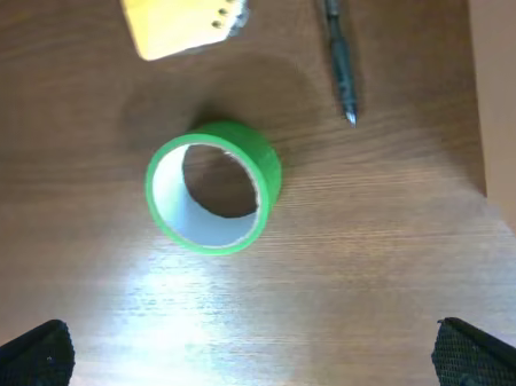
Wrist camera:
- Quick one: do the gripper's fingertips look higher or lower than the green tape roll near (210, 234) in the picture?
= lower
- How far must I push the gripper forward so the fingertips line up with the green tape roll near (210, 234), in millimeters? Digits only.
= 178
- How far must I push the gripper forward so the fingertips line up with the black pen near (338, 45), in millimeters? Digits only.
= 190
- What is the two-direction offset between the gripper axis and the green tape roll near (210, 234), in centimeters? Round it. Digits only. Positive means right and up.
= [-4, -7]
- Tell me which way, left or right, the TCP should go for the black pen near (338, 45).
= right
